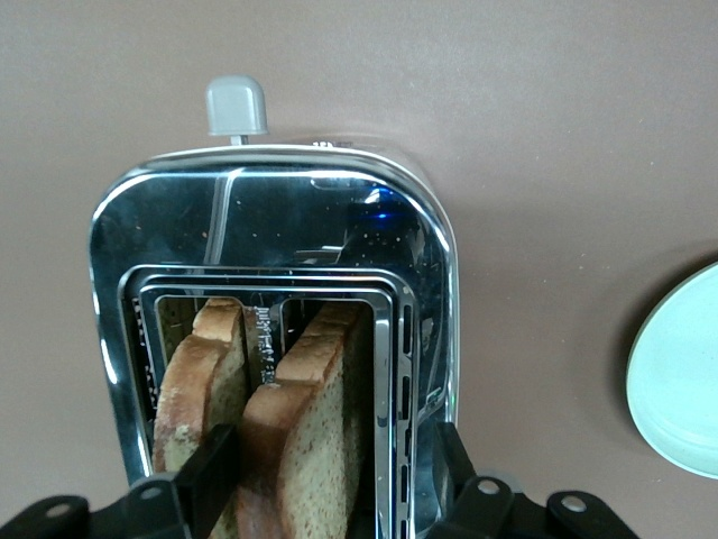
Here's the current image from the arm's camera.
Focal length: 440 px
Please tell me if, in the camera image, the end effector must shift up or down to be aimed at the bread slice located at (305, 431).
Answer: up
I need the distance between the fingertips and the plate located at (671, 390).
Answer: 32.2 centimetres
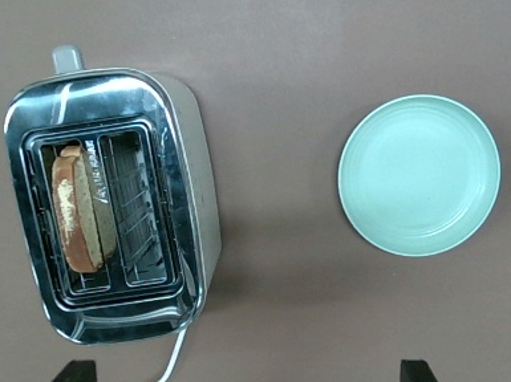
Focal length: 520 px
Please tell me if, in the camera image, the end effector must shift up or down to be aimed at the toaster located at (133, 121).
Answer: up
